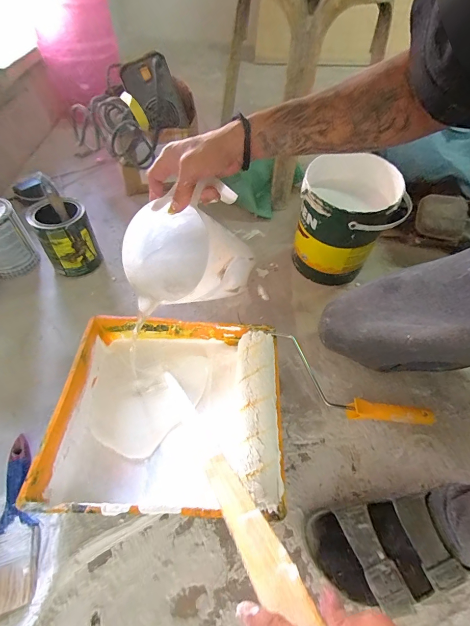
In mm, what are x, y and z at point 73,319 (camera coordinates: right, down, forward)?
(-310, 13, 598)

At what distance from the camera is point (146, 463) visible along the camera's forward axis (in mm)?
453

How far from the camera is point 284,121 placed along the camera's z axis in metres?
0.354

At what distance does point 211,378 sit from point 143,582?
26.9 centimetres

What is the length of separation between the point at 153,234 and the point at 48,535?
16.58 inches

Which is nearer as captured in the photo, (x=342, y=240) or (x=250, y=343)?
(x=250, y=343)

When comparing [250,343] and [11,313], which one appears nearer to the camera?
[250,343]

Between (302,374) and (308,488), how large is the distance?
0.182 meters

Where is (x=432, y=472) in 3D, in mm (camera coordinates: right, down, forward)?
(296, 239, 469)

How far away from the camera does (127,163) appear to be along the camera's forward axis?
773 mm

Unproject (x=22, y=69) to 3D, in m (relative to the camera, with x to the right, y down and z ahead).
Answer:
(-0.651, -0.747, 0.955)

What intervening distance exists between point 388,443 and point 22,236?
775mm

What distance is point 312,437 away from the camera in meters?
0.492

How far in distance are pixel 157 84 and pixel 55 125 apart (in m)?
0.519

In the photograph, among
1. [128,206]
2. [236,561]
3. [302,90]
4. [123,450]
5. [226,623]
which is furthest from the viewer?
[128,206]

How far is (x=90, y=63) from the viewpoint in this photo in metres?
0.991

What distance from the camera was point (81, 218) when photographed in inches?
23.49

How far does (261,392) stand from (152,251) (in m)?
0.263

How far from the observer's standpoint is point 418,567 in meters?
0.358

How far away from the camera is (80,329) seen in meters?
0.587

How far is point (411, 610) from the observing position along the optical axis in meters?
0.349

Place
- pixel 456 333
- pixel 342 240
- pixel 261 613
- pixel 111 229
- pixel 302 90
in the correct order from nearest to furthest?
pixel 261 613 → pixel 456 333 → pixel 342 240 → pixel 302 90 → pixel 111 229

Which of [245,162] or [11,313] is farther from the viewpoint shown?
[11,313]
